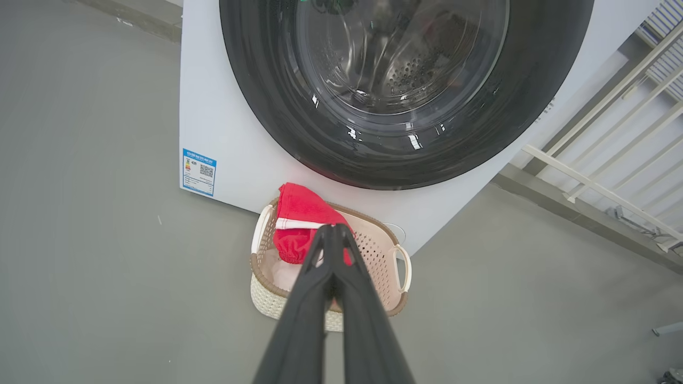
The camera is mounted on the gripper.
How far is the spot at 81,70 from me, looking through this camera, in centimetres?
roughly 60.3 cm
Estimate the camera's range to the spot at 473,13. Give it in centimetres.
roughly 36.1 cm
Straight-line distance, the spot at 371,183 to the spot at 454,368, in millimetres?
roughly 530 mm
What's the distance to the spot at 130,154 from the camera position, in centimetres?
roughly 54.7 cm
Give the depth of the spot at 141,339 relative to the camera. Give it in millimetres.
roughly 372 mm
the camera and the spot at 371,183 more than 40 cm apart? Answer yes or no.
yes
